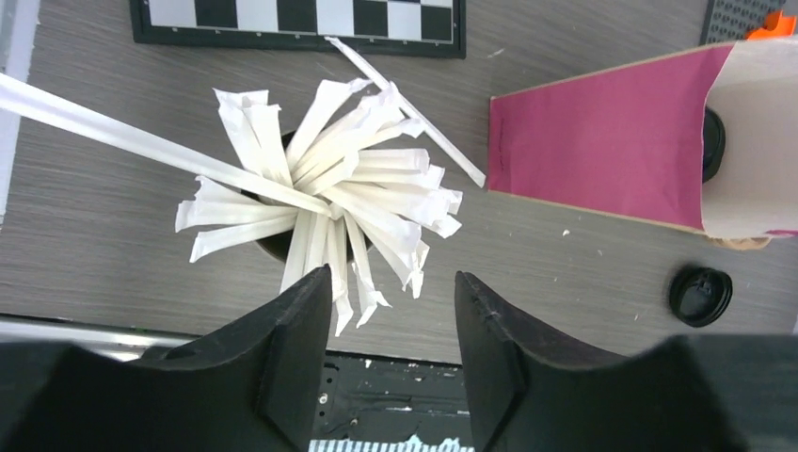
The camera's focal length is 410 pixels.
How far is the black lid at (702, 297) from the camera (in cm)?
61.8
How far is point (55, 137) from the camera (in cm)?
35.9
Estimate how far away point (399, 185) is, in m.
0.258
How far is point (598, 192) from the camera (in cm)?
32.0
